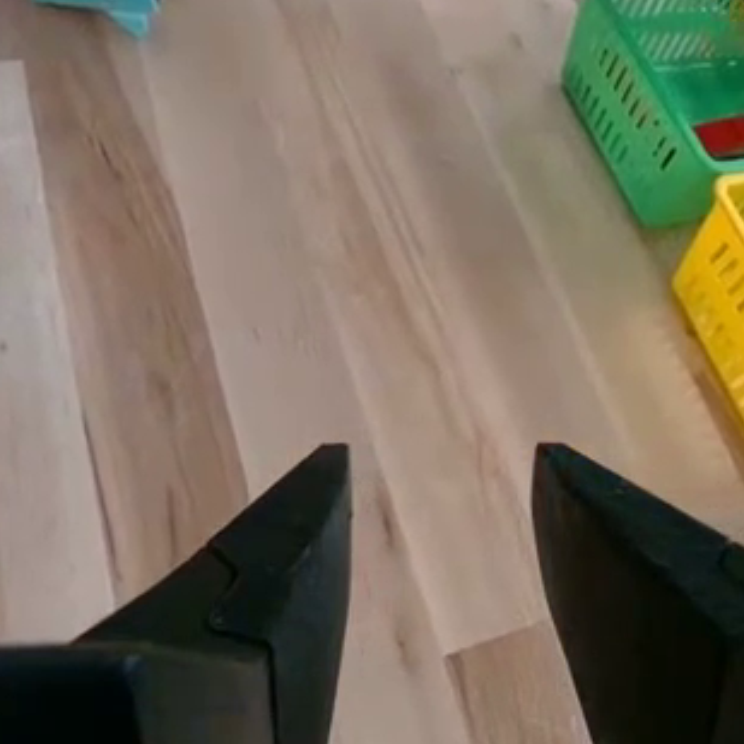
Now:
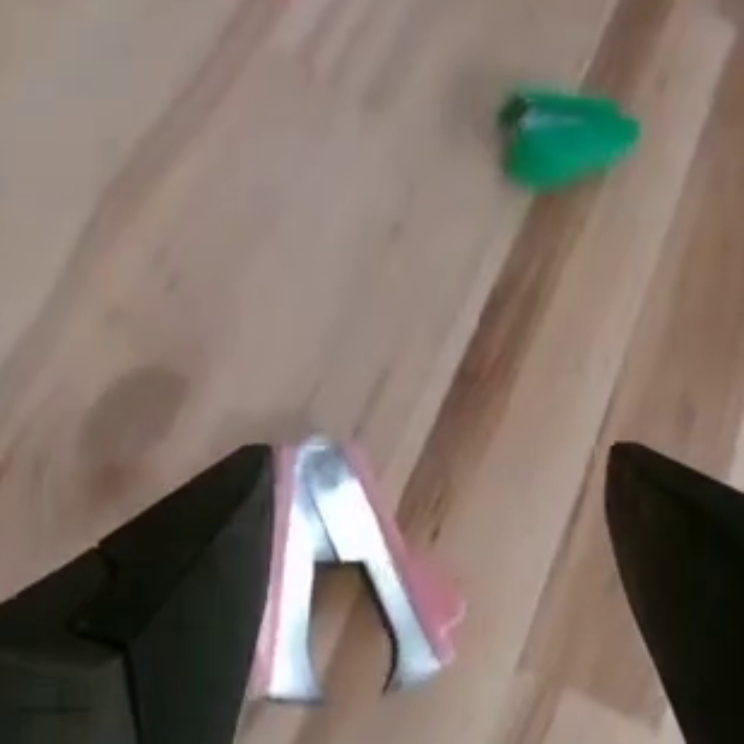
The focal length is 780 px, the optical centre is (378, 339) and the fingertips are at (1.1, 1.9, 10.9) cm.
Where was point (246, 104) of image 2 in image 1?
out of view
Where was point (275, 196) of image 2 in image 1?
out of view
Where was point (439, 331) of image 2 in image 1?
out of view
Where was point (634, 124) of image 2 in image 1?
out of view
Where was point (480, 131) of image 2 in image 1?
out of view
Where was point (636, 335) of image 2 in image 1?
[77, 359]
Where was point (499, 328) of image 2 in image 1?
out of view
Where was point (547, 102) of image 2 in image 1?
out of view
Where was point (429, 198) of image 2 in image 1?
out of view
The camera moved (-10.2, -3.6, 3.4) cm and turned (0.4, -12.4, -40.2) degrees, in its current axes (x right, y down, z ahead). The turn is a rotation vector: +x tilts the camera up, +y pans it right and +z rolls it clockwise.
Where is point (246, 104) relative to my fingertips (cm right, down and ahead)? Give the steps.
Match in image 1: out of view, so can't triangulate
Depth by eye ≈ 20.6 cm
Right of the camera = (x - centre x) * depth / focal length = (246 - 378) * 20.6 / 780 = -3.5 cm
Down from the camera = (y - centre y) * depth / focal length = (104 - 339) * 20.6 / 780 = -6.2 cm
From the fingertips = (right, down, depth) - fingertips = (-3.5, -6.2, 20.6) - (1.1, 1.9, 10.9) = (-4.6, -8.1, 9.7) cm
Would closing now pinch that exact spot? no
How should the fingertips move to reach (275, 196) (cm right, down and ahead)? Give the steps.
Match in image 1: out of view, so can't triangulate
Depth by eye ≈ 20.2 cm
Right of the camera = (x - centre x) * depth / focal length = (275 - 378) * 20.2 / 780 = -2.7 cm
Down from the camera = (y - centre y) * depth / focal length = (196 - 339) * 20.2 / 780 = -3.7 cm
From the fingertips = (right, down, depth) - fingertips = (-2.7, -3.7, 20.2) - (1.1, 1.9, 10.9) = (-3.8, -5.6, 9.3) cm
Would closing now pinch that exact spot? no
